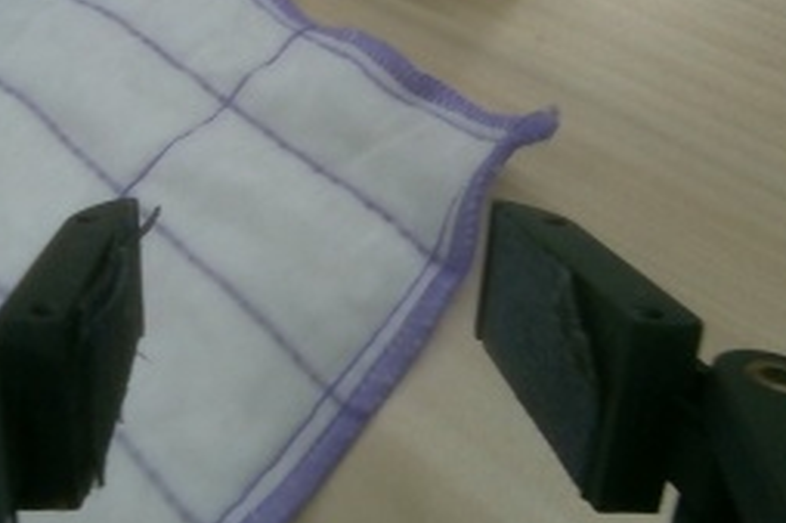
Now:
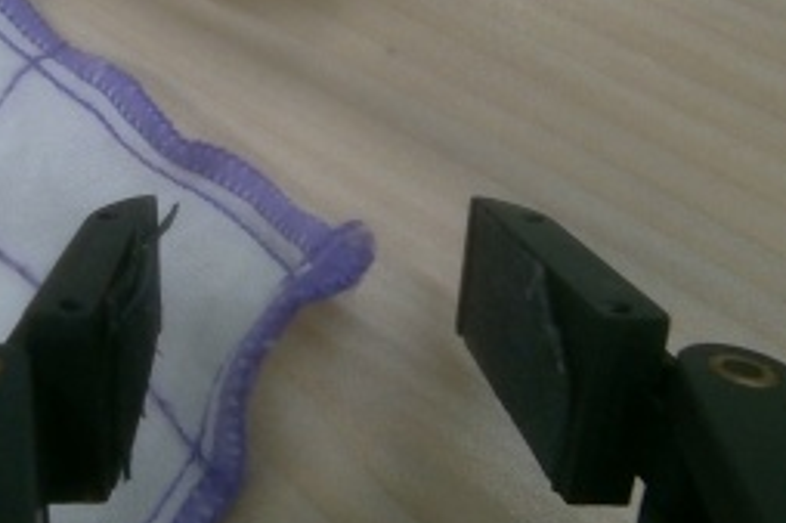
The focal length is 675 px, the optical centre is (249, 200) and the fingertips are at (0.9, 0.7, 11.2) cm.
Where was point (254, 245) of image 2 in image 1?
[467, 137]
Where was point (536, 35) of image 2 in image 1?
[640, 31]
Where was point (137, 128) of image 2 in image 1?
[384, 66]
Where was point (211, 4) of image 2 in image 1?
[420, 2]
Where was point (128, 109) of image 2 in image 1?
[377, 55]
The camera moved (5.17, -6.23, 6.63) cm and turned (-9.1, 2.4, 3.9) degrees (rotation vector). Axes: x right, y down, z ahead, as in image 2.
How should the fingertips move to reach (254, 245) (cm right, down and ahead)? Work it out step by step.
In image 1: (467, 137)
Lens distortion: small
Without the rotation = (467, 137) rotated by (9.1, -2.4, -3.9) degrees = (434, 14)
Parallax in y = 14 - 245 = -231 px
Pixels from centre = 14 - 200 = -186 px
Depth = (focal length × move down - pixels from centre × move ahead) / parallax = (675 × (-6.23) - (-186) × 6.63) / (-231) = (-4205.25 - (-1233.18)) / (-231) = -2972.07 / (-231) = 12.9 cm
Right of the camera = (x - centre x) × depth / focal length = (254 - 249) × 12.9 / 675 = 0.1 cm
Down from the camera = (y - centre y) × depth / focal length = (245 - 200) × 12.9 / 675 = 0.9 cm
Offset = (right, down, depth) - fingertips = (0.1, 0.9, 12.9) - (0.9, 0.7, 11.2) = (-0.8, 0.2, 1.7) cm
Between the fingers? no
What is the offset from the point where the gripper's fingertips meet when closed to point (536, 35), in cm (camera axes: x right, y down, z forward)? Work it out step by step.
In image 1: (640, 31)
Lens distortion: small
Without the rotation = (640, 31) rotated by (9.1, -2.4, -3.9) degrees = (608, -110)
Parallax in y = -110 - 35 = -145 px
Pixels from centre = -110 - 200 = -310 px
Depth = (focal length × move down - pixels from centre × move ahead) / parallax = (675 × (-6.23) - (-310) × 6.63) / (-145) = (-4205.25 - (-2055.3)) / (-145) = -2149.95 / (-145) = 14.8 cm
Right of the camera = (x - centre x) × depth / focal length = (536 - 249) × 14.8 / 675 = 6.3 cm
Down from the camera = (y - centre y) × depth / focal length = (35 - 200) × 14.8 / 675 = -3.6 cm
Offset = (right, down, depth) - fingertips = (6.3, -3.6, 14.8) - (0.9, 0.7, 11.2) = (5.4, -4.3, 3.6) cm
Between the fingers? no
